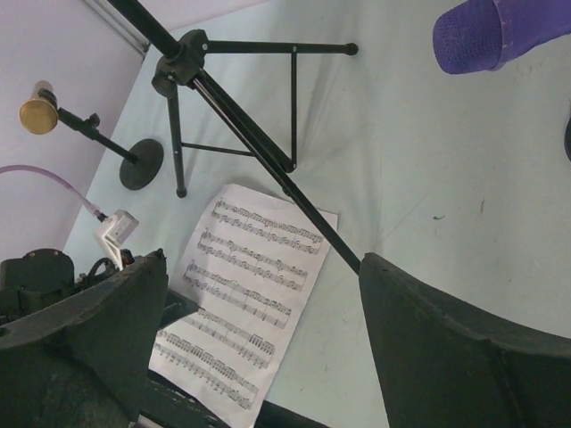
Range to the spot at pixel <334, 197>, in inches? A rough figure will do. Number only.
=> 21
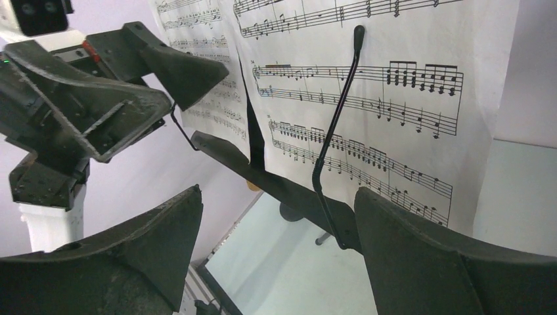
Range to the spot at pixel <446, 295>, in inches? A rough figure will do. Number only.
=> 3
